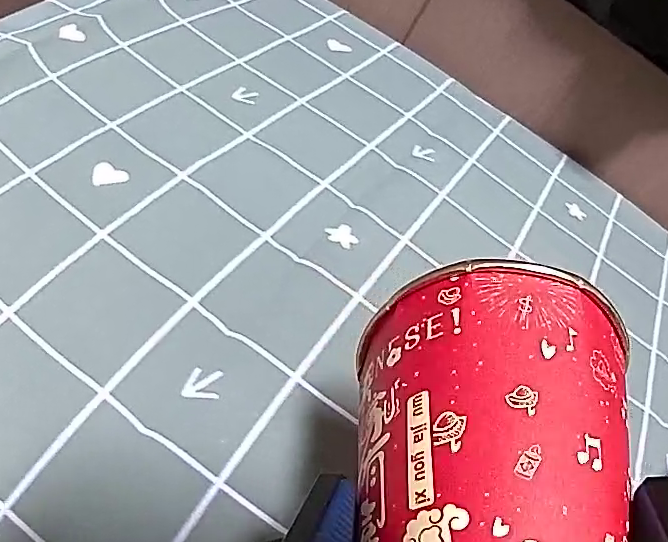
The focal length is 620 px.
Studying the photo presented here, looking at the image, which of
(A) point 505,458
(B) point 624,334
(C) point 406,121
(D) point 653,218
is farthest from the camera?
(D) point 653,218

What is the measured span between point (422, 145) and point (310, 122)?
6.8cm

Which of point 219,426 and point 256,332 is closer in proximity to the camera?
point 219,426

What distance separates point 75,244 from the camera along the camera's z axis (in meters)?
0.22

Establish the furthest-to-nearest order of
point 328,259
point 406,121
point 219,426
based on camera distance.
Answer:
point 406,121 > point 328,259 > point 219,426

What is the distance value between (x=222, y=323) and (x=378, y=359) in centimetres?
10.3

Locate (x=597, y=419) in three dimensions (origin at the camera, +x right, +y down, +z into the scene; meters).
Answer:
(0.048, 0.027, 0.103)

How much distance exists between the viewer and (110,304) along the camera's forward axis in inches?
8.08

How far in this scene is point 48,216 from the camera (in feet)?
0.72

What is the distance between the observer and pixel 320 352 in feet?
0.73

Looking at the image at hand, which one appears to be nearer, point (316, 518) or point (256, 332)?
point (316, 518)

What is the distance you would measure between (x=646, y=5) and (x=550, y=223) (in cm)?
15.0

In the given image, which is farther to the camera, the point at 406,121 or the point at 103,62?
the point at 406,121

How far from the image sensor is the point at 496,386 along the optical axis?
0.343ft

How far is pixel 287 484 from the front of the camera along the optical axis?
0.18 metres

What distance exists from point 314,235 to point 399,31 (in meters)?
0.23

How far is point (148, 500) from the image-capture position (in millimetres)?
166

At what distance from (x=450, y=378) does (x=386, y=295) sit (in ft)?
0.48

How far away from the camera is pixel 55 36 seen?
0.945ft

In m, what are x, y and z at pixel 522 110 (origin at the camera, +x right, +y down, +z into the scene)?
(0.128, -0.115, 0.407)

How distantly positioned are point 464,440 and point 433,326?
26 mm

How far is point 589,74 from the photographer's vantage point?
0.37 m

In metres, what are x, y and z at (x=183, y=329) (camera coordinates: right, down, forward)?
(-0.053, 0.019, 0.209)
